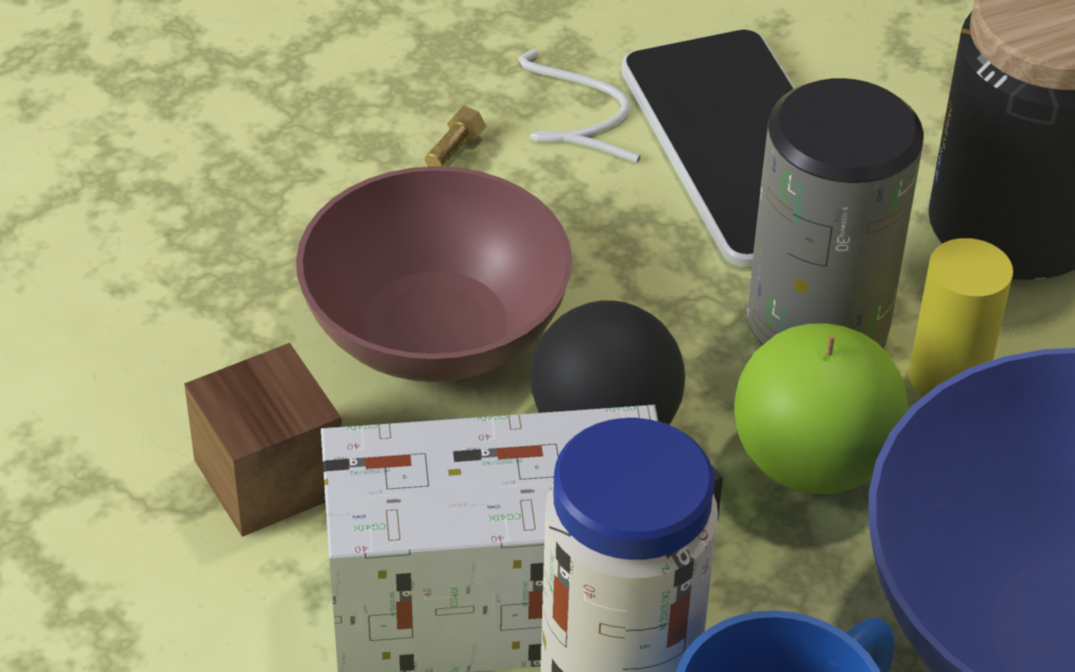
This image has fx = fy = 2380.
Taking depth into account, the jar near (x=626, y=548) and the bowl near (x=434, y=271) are 32.1 centimeters apart.
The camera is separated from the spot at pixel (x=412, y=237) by 111.0 centimeters.
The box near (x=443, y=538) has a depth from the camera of 90.2 centimeters.
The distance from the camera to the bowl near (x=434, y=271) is 111.0 centimeters.
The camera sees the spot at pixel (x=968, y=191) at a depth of 109.2 centimeters.
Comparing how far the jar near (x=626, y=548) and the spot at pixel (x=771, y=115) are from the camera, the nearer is the jar near (x=626, y=548).
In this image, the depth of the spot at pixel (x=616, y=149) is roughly 117.3 centimeters.
